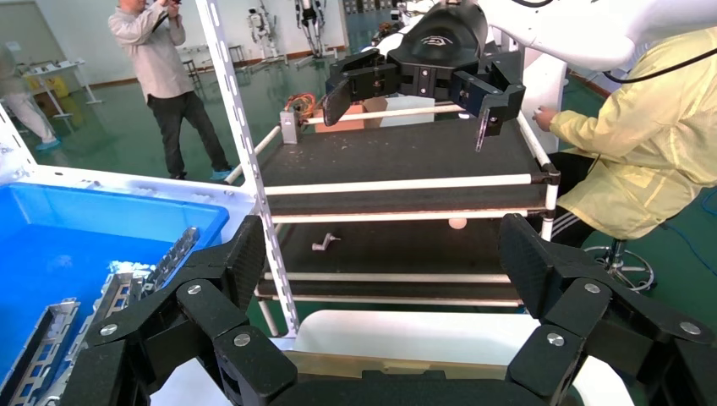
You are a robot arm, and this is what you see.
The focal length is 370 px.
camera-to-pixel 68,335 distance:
412 millimeters.
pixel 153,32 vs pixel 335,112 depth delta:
2251 millimeters.
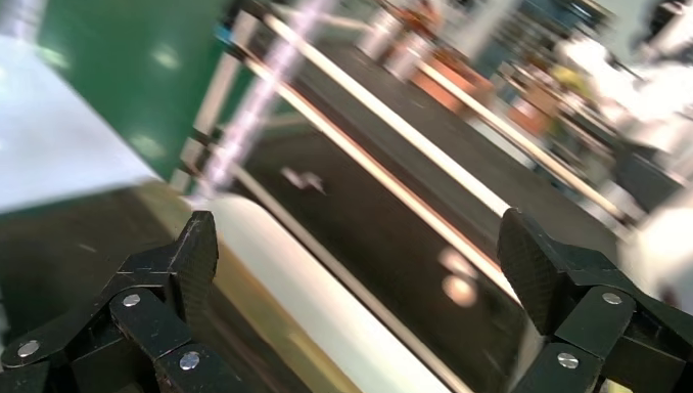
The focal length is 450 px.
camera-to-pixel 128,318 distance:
97 millimeters.
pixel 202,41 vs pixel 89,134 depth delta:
2144 millimeters.
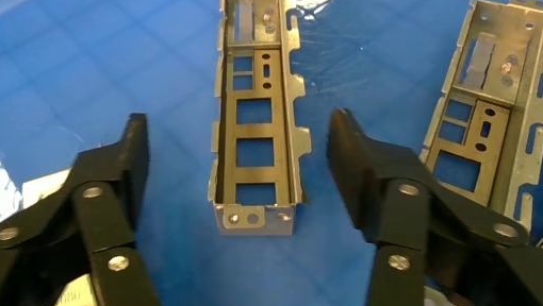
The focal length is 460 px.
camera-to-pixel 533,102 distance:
179 millimeters.
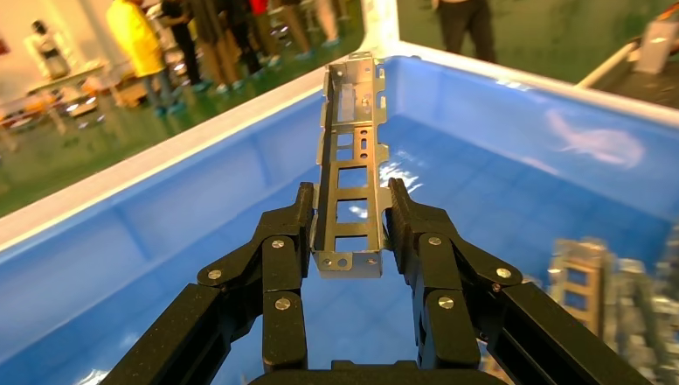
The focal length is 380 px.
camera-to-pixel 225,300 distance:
102 millimeters.
